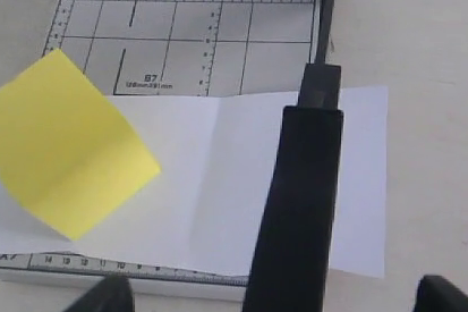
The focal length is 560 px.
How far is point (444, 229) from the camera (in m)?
0.32
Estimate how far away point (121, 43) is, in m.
0.36
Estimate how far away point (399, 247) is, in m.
0.32
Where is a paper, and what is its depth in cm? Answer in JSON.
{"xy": [61, 149], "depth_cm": 25.8}
